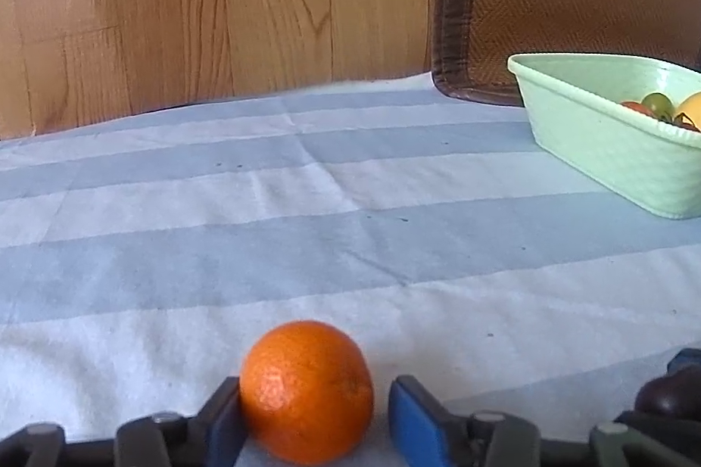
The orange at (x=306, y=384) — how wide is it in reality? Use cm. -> 3.2 cm
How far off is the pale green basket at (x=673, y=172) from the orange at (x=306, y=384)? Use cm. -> 22.1 cm
